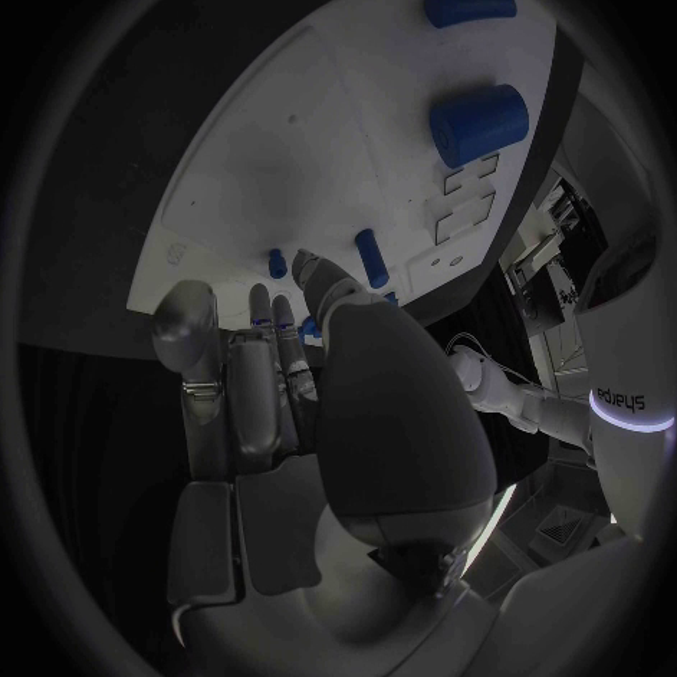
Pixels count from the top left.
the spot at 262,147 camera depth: 0.066 meters.
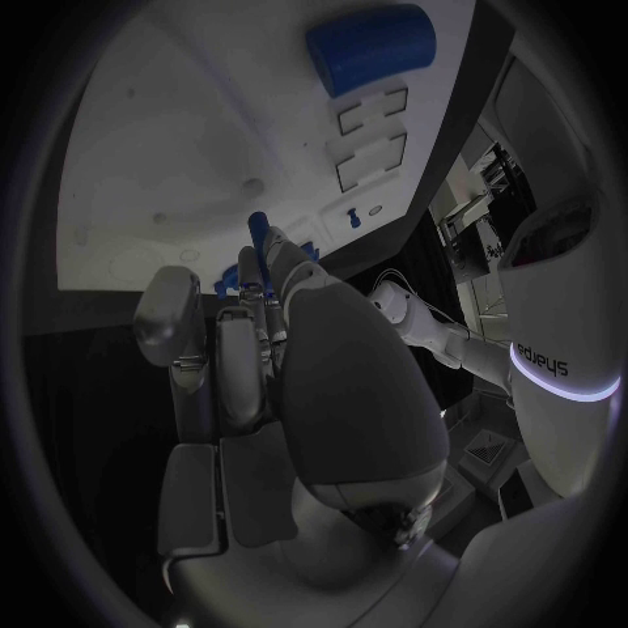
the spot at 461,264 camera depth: 1.216 meters.
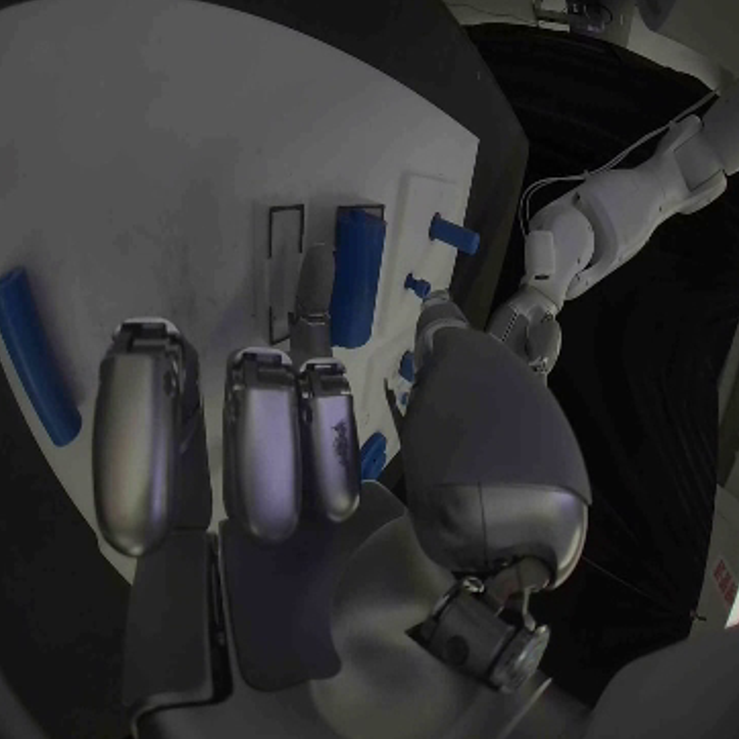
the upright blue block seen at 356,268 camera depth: 0.138 meters.
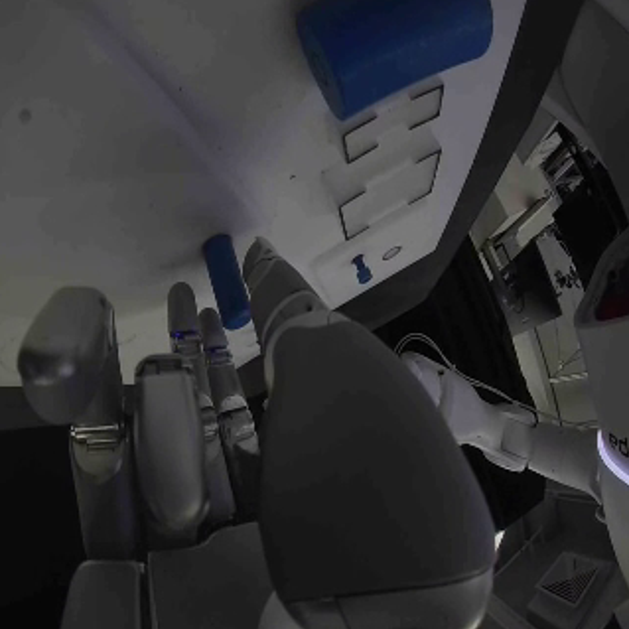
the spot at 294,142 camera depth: 0.115 meters.
